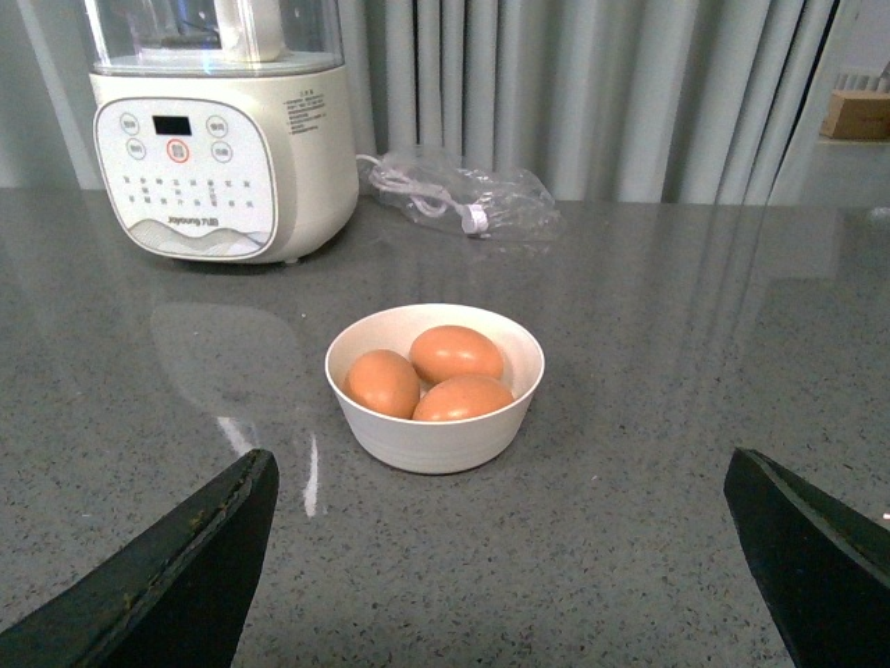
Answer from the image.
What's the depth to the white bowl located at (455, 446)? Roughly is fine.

27cm.

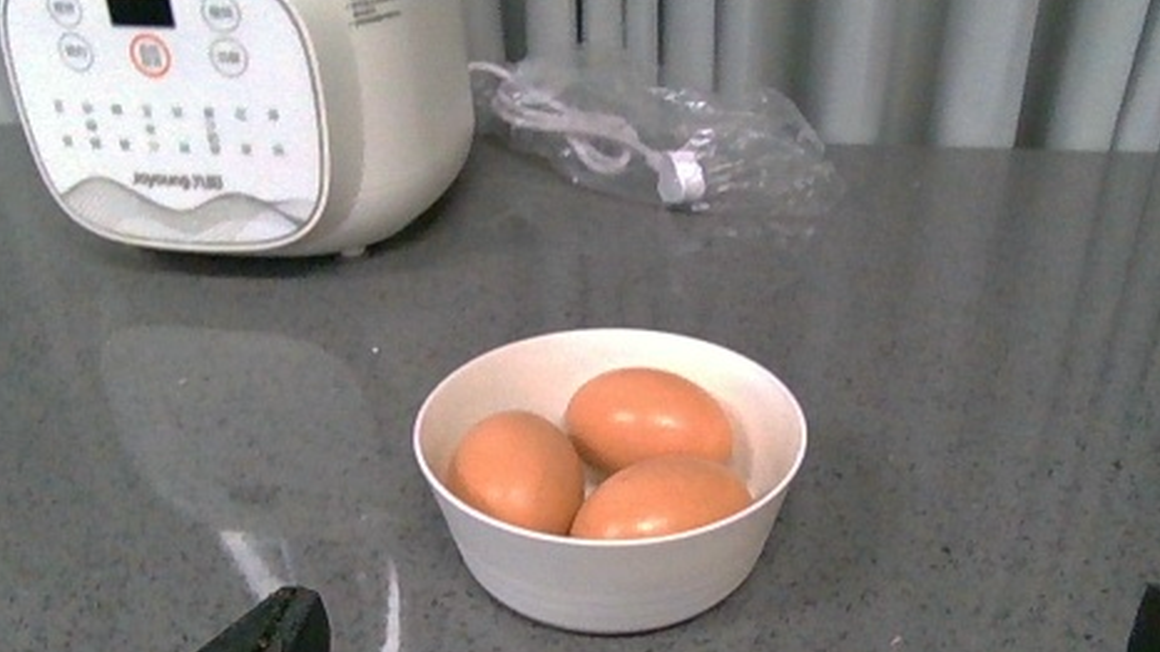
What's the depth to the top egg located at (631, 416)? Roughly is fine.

32cm.

